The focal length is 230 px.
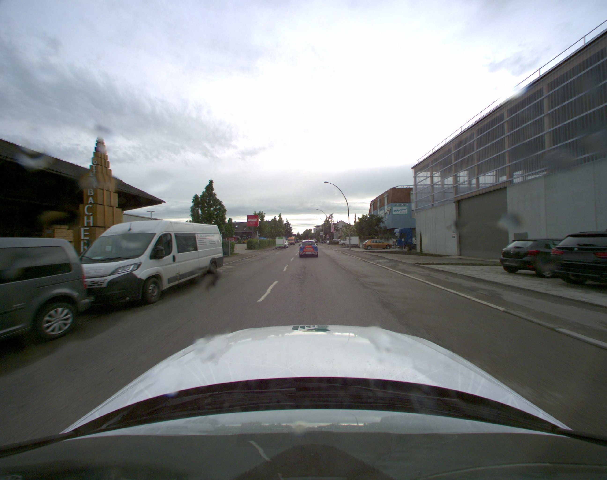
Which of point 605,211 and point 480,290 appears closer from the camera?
point 480,290

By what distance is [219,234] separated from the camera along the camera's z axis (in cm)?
1140

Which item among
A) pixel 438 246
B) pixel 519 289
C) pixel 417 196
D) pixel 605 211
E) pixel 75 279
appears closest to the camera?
pixel 75 279

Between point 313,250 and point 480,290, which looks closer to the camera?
point 480,290

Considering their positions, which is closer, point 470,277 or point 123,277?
point 123,277

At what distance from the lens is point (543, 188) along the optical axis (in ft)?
51.4

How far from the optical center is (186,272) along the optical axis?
812 centimetres

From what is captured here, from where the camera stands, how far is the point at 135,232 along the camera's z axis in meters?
6.76

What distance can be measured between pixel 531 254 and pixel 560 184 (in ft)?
34.5

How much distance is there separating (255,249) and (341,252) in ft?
53.8

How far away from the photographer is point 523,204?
56.3 feet

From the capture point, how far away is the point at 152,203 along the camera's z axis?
20158 millimetres

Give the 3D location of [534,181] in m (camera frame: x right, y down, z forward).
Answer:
(16.25, -4.05, 16.28)

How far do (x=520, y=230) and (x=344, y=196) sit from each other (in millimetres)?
19876

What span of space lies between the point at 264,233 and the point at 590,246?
51.5 metres

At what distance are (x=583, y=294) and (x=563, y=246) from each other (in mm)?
2121

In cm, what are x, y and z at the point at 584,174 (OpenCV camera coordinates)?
(1630, -369, 1336)

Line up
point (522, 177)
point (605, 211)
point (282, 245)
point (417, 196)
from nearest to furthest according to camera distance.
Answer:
point (605, 211) → point (522, 177) → point (417, 196) → point (282, 245)

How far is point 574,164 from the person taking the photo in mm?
13726

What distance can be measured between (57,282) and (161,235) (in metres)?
3.01

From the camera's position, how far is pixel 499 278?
8.09 metres

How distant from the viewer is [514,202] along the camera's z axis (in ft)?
58.7

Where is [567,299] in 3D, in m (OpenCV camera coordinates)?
(6.00, 1.40, 5.25)
